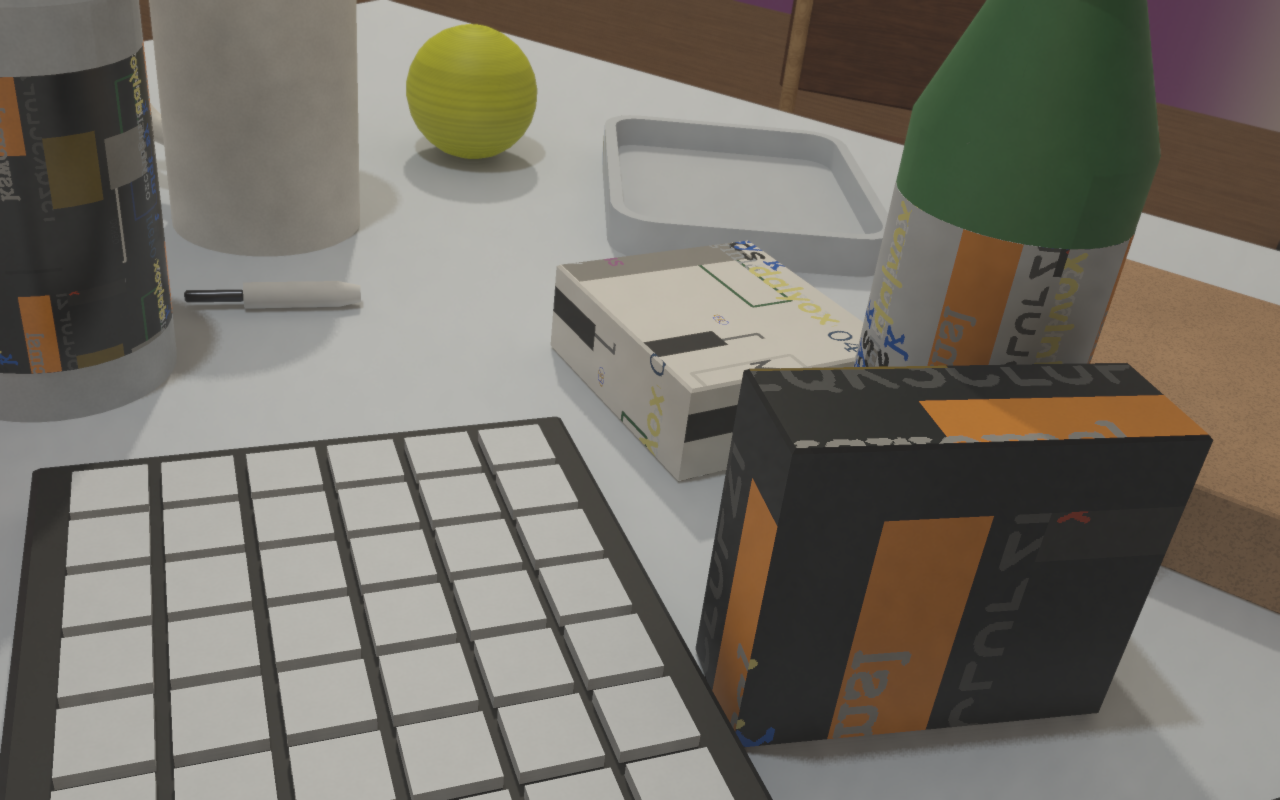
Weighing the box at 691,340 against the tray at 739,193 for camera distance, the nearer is the box.
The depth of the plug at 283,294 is 15in.
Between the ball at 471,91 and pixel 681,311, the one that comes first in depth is pixel 681,311.
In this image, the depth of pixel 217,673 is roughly 9in.
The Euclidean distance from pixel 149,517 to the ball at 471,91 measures 11in.
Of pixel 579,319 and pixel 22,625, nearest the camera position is pixel 22,625.
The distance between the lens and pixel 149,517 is 10in.
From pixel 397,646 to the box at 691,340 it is 5in.
